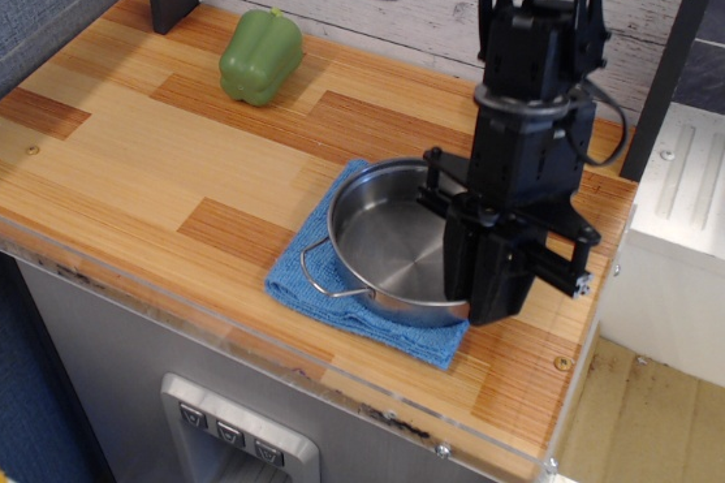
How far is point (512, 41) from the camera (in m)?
0.322
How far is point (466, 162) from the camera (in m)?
0.382
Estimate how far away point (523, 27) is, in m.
0.317
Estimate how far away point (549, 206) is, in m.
0.343
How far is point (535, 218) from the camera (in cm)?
33.2
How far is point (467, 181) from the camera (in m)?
0.361
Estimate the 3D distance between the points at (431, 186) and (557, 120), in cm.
8.0
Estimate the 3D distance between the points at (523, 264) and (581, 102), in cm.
7.5
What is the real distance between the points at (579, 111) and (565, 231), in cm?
5.5
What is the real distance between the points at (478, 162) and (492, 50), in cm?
5.2
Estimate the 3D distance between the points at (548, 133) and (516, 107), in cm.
2.5
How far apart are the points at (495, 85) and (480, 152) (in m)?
0.033
